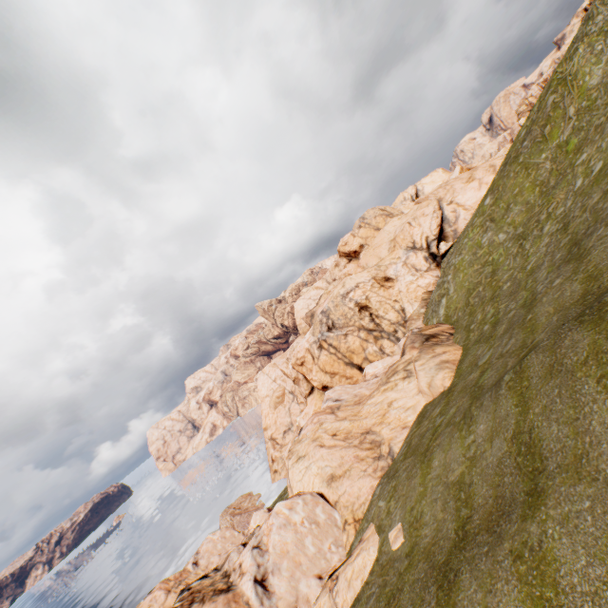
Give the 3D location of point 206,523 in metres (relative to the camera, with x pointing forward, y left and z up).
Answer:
(68.88, 22.06, -49.83)

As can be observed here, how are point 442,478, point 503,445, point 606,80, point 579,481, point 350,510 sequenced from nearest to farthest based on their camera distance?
1. point 579,481
2. point 503,445
3. point 442,478
4. point 350,510
5. point 606,80

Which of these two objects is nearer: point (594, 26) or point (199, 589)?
point (199, 589)

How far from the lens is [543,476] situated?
774 cm

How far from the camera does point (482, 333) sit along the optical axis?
22250 millimetres

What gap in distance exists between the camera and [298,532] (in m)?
17.8

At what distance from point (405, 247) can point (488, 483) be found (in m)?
43.5

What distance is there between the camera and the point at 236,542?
39281mm

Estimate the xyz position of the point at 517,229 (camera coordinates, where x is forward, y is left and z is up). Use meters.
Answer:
(27.28, -19.14, 6.69)

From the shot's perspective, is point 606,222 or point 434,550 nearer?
point 434,550

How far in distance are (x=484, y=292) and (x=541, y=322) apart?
14.5 metres

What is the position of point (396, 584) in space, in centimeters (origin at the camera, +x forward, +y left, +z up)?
(1116, -340, -1031)

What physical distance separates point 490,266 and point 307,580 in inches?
1100

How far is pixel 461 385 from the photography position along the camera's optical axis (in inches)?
720

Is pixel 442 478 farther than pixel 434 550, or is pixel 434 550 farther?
pixel 442 478

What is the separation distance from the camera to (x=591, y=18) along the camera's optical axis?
26.2 metres

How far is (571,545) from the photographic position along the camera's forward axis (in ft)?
19.9

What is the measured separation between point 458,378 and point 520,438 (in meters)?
11.3

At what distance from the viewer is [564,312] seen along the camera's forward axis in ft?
41.4

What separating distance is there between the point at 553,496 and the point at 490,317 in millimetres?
18355

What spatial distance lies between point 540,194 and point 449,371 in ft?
59.2

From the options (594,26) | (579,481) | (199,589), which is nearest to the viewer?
(579,481)

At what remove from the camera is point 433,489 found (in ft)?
42.6
